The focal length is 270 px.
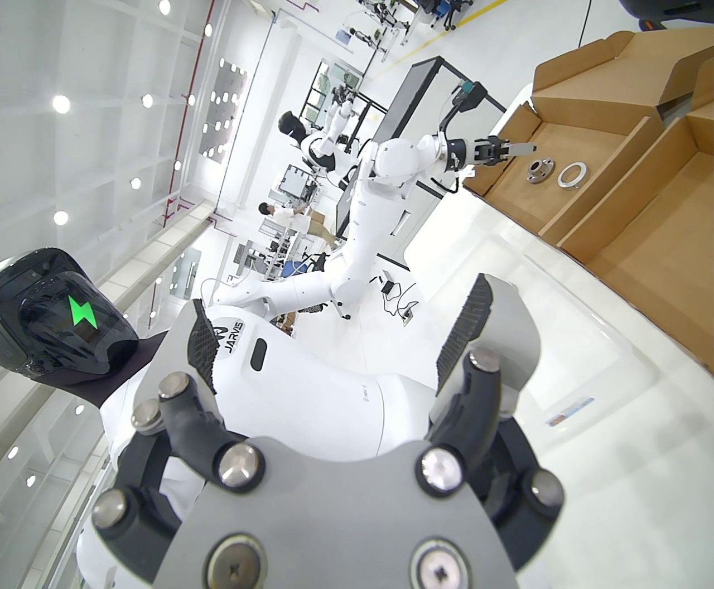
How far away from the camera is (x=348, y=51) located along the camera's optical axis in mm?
4167

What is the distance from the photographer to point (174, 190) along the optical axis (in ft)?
16.22

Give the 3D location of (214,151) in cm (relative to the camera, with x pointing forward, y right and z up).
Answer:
(502.4, -240.2, 253.7)

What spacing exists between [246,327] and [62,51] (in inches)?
153.56

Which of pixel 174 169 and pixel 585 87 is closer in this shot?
pixel 585 87

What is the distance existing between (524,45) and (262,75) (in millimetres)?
4072

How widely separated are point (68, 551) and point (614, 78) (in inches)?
260.88

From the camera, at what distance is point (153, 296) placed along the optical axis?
499.5 cm

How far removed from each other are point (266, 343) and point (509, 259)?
504mm

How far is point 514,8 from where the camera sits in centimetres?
223.2

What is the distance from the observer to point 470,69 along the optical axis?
260.1 centimetres

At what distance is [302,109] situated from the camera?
443.5 cm

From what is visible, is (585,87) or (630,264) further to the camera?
(585,87)

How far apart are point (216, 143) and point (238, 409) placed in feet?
19.07

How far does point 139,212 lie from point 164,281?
1.42 meters

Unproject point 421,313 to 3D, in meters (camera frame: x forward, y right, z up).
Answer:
(2.017, 0.598, -0.213)

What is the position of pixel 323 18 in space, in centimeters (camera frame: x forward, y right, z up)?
(398.2, -26.5, 419.4)

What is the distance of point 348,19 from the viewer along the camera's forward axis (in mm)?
3956

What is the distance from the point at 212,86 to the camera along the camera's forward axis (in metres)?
4.36

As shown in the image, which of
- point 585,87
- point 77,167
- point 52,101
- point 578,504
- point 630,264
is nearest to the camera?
point 578,504

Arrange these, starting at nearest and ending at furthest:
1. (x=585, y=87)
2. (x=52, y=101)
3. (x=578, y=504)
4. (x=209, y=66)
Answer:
1. (x=578, y=504)
2. (x=585, y=87)
3. (x=52, y=101)
4. (x=209, y=66)

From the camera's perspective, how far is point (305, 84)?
14.532 feet

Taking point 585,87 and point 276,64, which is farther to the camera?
point 276,64
